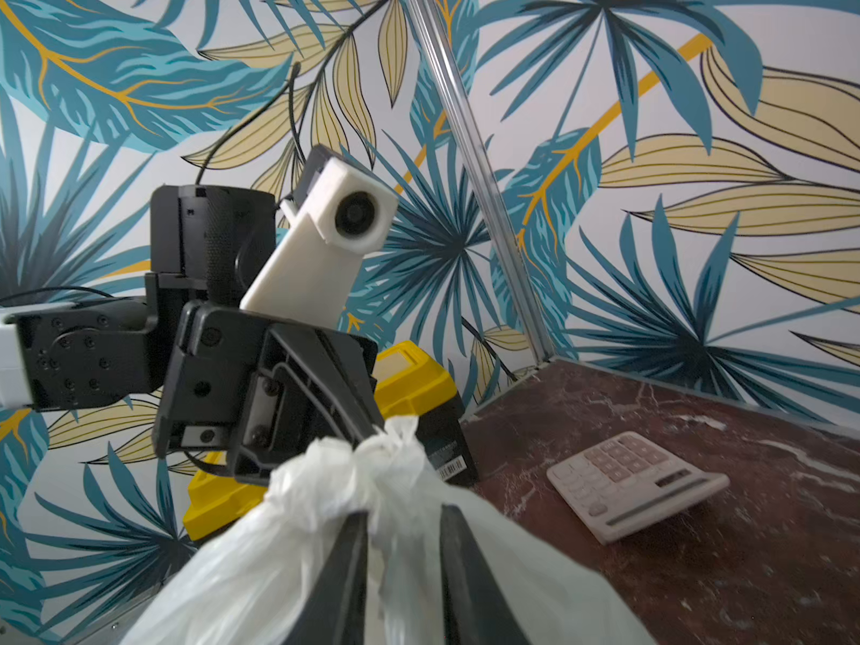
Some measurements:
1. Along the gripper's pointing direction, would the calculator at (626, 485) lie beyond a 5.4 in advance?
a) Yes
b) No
a) Yes
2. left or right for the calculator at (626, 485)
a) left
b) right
b) right
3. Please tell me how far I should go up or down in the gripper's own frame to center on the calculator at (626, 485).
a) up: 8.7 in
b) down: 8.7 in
b) down: 8.7 in
